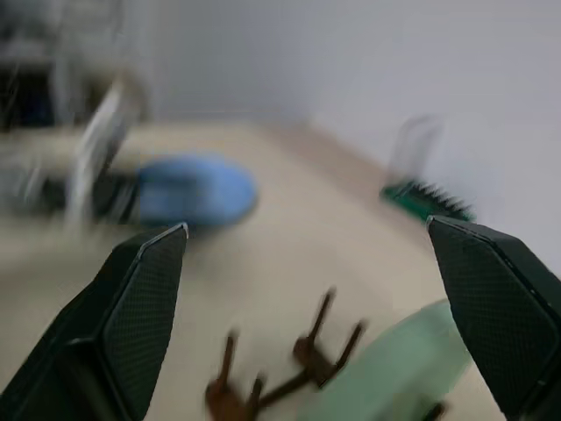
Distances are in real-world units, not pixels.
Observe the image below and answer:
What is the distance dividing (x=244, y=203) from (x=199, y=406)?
303mm

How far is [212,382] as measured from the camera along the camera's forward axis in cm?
28.6

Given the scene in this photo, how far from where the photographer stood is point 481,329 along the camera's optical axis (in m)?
0.076

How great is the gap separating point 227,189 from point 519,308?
525 millimetres

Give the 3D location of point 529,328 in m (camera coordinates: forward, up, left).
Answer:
(0.062, -0.022, -0.046)

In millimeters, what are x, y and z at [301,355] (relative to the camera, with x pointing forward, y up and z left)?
(327, -138, -25)

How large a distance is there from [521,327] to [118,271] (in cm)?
7.7

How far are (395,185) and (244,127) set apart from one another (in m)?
0.381

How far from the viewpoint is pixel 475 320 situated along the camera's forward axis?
0.078 meters

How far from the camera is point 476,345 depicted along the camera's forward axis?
0.258 feet

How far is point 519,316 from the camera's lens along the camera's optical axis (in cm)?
6.4

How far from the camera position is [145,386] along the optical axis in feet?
0.232

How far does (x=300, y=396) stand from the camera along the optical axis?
30.7 centimetres

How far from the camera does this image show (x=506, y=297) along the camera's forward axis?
68 mm

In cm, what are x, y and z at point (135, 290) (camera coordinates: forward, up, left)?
(6.6, -1.6, 2.7)

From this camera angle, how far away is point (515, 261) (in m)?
0.068

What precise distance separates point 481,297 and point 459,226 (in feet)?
0.059

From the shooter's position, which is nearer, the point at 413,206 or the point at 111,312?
the point at 111,312
